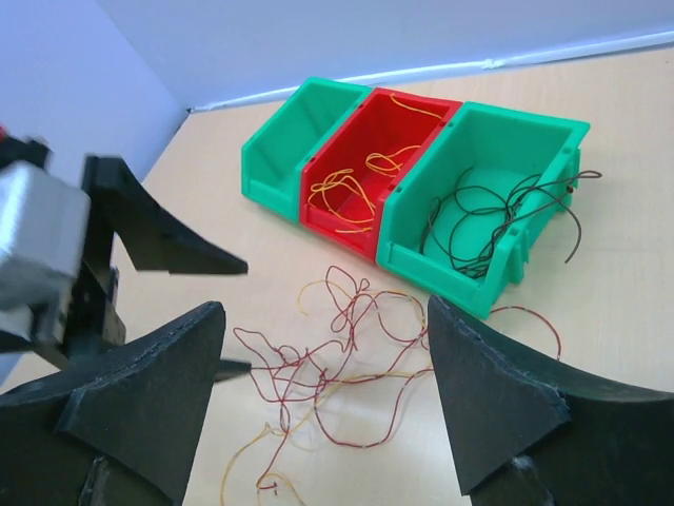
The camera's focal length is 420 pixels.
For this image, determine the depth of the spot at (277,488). 356 mm or so.
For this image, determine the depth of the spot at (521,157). 407 mm or so.
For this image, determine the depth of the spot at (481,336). 103 mm or so.
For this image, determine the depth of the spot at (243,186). 549 mm or so.
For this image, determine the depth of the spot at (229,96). 811 mm or so.
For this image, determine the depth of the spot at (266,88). 759 mm or so.
